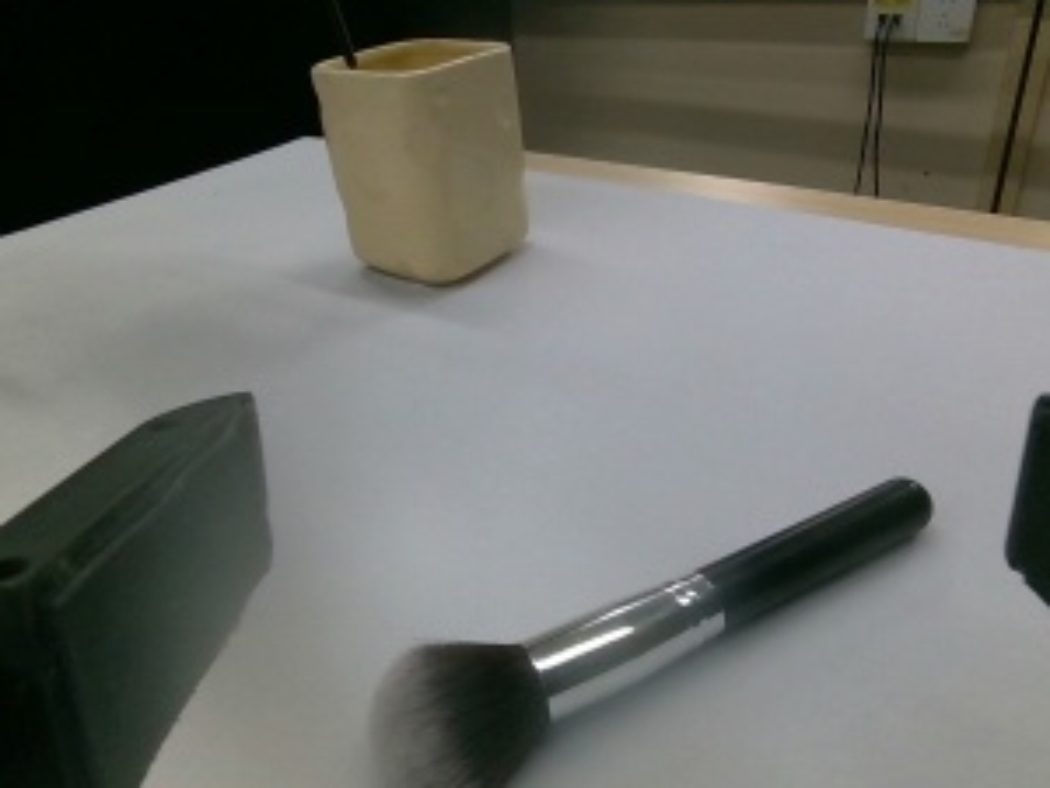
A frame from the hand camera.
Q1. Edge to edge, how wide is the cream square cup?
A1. about 3.8 in

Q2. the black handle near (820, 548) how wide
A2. about 0.6 in

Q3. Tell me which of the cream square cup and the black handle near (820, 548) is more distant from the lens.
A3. the cream square cup

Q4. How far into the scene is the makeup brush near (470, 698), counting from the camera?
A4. about 6.4 in

